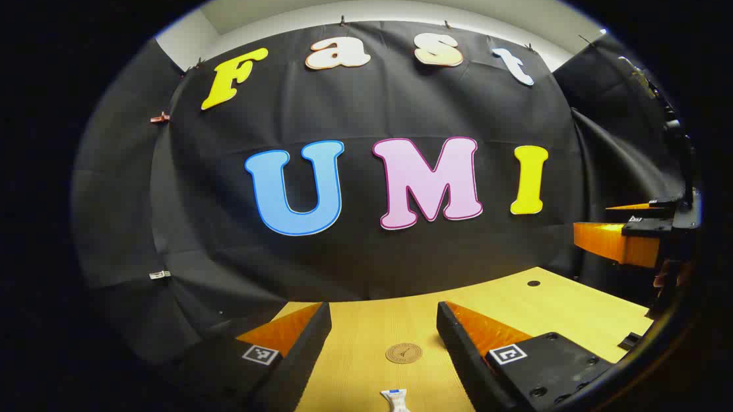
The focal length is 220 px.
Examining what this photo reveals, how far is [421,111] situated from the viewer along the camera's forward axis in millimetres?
620

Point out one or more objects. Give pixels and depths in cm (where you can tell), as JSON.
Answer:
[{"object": "round brown coaster", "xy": [403, 353], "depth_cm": 39.4}, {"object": "wooden desktop", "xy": [556, 306]}]

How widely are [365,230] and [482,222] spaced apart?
0.401 m

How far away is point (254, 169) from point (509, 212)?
35.64 inches

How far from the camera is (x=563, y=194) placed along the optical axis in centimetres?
60.3

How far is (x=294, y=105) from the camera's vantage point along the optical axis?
2.023ft

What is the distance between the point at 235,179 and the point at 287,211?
240 millimetres

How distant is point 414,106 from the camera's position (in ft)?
2.030

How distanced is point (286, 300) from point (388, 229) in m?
0.515

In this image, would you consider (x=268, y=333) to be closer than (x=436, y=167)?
Yes

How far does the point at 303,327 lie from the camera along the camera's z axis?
0.343ft

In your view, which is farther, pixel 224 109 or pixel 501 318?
pixel 224 109

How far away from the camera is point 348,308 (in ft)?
2.211

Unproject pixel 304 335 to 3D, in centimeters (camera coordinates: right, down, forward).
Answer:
(-3.7, 8.2, 9.6)

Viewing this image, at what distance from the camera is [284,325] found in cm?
10.5

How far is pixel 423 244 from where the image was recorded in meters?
0.668

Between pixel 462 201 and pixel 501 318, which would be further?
pixel 462 201

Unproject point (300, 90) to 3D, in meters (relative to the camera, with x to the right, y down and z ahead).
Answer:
(-0.238, -0.455, 0.611)
